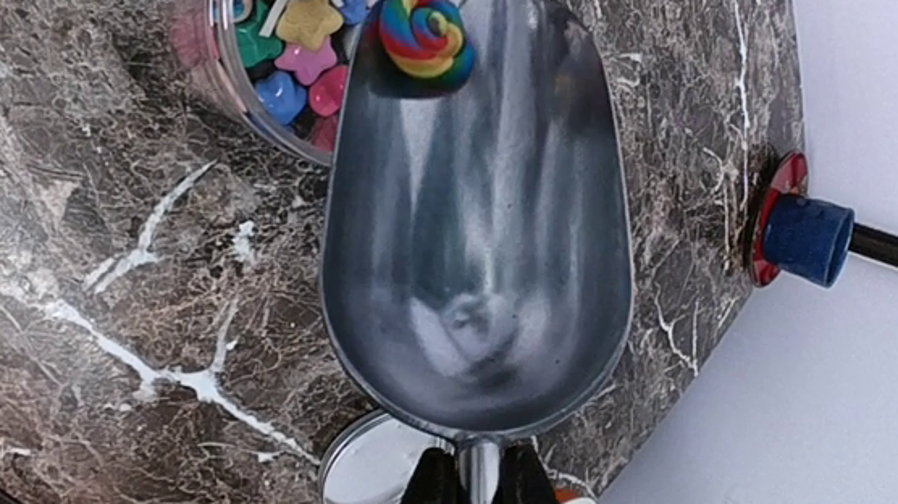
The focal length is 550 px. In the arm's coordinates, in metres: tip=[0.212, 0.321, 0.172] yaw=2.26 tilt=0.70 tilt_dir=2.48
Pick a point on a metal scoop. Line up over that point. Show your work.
Metal scoop: pixel (478, 249)
Spot straight below the gripper: (232, 229)
Error right in the picture ≈ 0.013 m
Error up in the picture ≈ 0.037 m, ignoring height (the point only appears below the landing spot because of the viewpoint)
Picture right, in the arm's axes = (cos(yaw), sin(yaw)) = (cos(2.26), sin(2.26)) = (-0.636, 0.772)
Picture up, in the arm's axes = (-sin(yaw), cos(yaw)) = (-0.772, -0.636)
Move = error right × picture right + error up × picture up = 0.013 × (-0.636, 0.772) + 0.037 × (-0.772, -0.636) = (-0.037, -0.013) m
New position = tip + move = (0.212, 0.321) + (-0.037, -0.013) = (0.175, 0.308) m
Length of the move = √((-0.037)² + (-0.013)²) = 0.039 m
Lined up before moving (within 0.02 m)? 0.039 ≥ 0.02, so no
